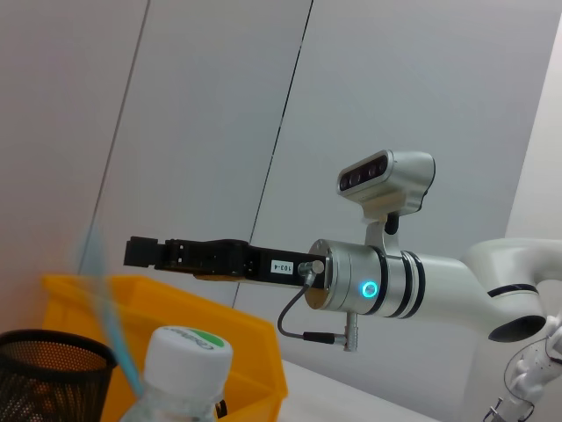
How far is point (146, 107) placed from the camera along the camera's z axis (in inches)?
24.06

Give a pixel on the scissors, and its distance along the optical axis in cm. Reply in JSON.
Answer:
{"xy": [108, 311], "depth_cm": 48.0}

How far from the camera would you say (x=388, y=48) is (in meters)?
0.897

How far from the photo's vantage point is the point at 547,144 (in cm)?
217.4

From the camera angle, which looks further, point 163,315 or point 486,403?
point 486,403

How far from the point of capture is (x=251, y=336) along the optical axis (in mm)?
558

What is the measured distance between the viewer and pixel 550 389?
2076 mm

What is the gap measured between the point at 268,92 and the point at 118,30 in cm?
36.7

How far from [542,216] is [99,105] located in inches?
80.51

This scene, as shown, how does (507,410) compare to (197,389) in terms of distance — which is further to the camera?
(507,410)

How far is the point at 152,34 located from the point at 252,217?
42.0 centimetres

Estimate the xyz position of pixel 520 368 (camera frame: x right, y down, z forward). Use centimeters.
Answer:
(87.1, 55.3, 191.8)

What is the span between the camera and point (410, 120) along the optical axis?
882 millimetres

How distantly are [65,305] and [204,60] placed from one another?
356 millimetres

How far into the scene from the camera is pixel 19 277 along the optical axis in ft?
1.661

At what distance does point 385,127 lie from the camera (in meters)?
0.894

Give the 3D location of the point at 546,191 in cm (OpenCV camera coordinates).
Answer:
(108.7, -8.8, 216.3)

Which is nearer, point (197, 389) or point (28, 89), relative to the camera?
point (197, 389)
